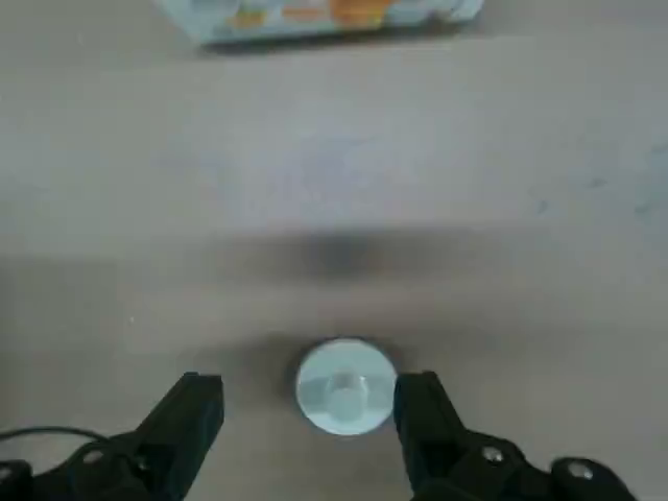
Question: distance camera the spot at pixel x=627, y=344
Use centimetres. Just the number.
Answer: 24.2

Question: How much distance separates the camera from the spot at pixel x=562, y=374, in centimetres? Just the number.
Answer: 24.5

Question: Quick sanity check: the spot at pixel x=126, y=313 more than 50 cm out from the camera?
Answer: no

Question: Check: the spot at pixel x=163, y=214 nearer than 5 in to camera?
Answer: no

